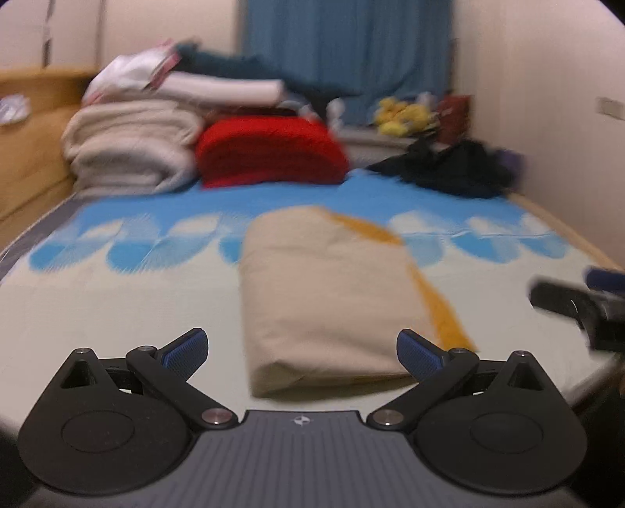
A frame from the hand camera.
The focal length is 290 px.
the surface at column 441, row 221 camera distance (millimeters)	824
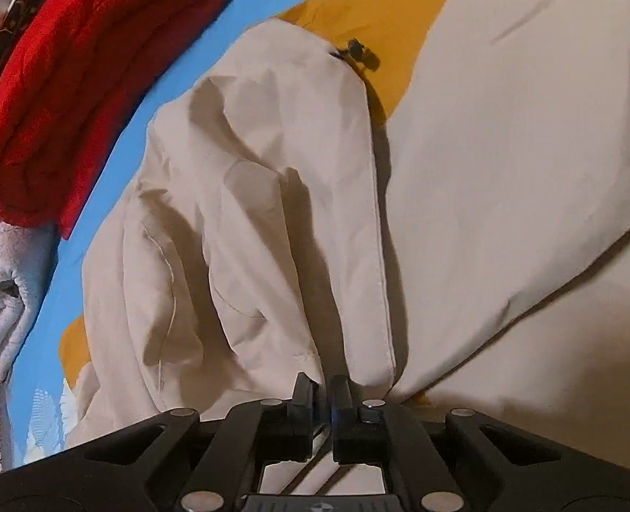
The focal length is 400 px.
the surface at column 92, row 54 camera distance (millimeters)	461
